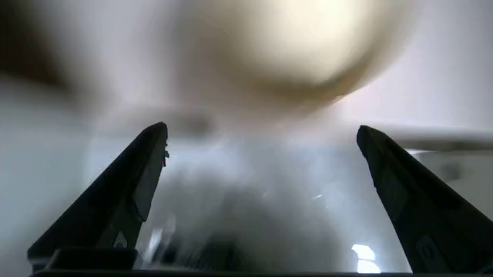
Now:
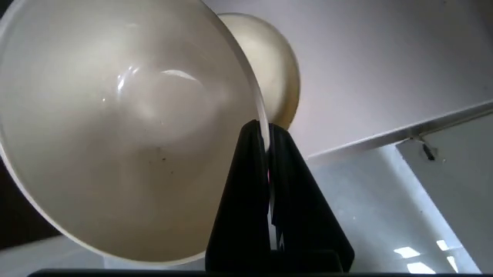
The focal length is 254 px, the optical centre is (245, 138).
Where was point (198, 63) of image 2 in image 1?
out of view
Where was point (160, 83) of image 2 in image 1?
out of view
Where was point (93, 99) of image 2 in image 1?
out of view
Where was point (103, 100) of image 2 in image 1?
out of view
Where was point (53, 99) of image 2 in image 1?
out of view
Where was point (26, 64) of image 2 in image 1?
out of view
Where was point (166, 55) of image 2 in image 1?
out of view
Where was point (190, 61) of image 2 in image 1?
out of view
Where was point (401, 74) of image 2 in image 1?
out of view
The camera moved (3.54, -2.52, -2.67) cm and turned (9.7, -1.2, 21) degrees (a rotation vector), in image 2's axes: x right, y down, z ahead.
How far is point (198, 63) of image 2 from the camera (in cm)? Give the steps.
Same point in image 1: out of view, so can't triangulate
Estimated depth ≈ 17.8 cm
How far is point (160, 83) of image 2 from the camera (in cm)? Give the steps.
Same point in image 1: out of view, so can't triangulate
Estimated depth ≈ 19.3 cm
